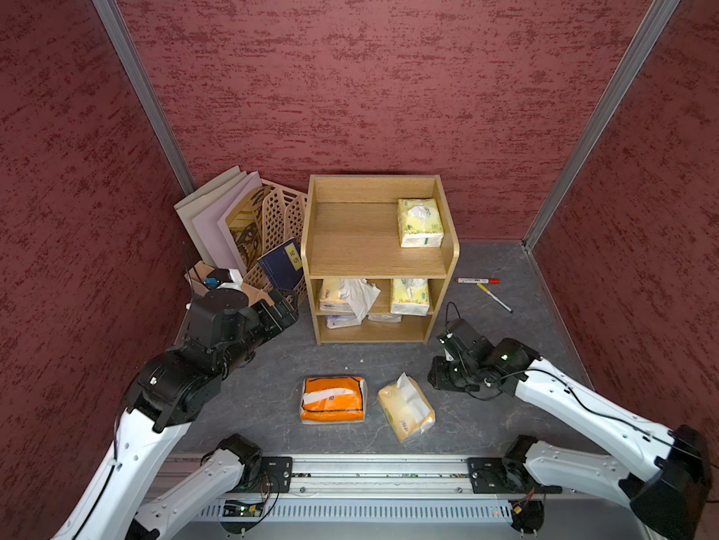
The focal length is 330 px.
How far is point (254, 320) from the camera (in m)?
0.539
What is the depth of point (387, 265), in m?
0.739
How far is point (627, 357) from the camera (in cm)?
82.2
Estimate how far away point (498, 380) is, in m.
0.540
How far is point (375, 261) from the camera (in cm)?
74.3
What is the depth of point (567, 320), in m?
1.065
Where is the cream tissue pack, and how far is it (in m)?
(406, 409), 0.797 m
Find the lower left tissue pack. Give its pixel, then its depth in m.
(358, 296), 0.806 m
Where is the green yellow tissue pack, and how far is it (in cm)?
(421, 224), 74.8 cm
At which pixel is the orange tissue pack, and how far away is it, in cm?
(323, 400), 78.9 cm
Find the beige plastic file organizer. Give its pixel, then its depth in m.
(280, 254), 0.964 m
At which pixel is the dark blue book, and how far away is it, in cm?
(279, 262), 97.2 cm
